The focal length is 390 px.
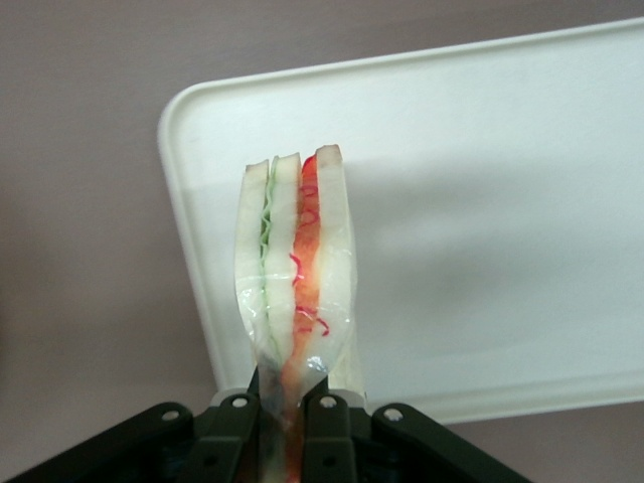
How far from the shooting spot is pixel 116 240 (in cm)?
27.3

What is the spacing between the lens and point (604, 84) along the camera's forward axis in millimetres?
242

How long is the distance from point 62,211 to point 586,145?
1.159 ft

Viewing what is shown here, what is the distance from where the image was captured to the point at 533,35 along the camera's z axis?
9.20 inches

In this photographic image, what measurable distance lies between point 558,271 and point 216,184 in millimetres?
246

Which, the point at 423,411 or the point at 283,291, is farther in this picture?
the point at 423,411

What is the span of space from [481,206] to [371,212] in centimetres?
7.4

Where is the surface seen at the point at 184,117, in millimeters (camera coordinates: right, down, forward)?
(-89, -82, 246)

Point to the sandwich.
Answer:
[294,273]

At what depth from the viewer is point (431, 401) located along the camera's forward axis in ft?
1.001

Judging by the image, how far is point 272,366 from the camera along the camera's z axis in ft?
0.460

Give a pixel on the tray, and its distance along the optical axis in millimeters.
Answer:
(503, 201), 262 millimeters

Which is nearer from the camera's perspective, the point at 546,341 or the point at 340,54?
the point at 340,54

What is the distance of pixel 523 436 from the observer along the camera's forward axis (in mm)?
315

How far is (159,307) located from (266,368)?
17.7 centimetres

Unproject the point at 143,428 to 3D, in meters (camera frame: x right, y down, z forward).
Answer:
(-0.049, 0.049, 0.104)

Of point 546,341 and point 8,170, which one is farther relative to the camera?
point 546,341

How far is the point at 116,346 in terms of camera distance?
0.296m

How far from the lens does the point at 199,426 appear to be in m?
0.112
